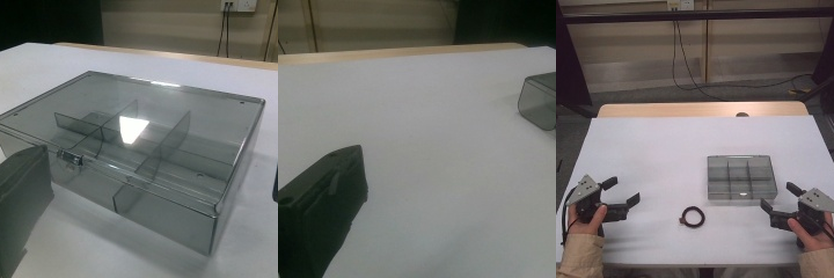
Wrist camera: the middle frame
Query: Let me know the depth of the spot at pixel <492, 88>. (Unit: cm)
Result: ~37.3 cm
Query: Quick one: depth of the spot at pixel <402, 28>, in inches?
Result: ~63.3 in
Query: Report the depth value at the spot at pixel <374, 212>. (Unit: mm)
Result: ~181 mm
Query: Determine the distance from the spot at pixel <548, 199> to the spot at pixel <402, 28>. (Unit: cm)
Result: ~160.7 cm
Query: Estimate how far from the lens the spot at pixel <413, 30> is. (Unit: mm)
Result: ~1653 mm
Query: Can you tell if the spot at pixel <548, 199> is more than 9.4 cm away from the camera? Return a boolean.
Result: true
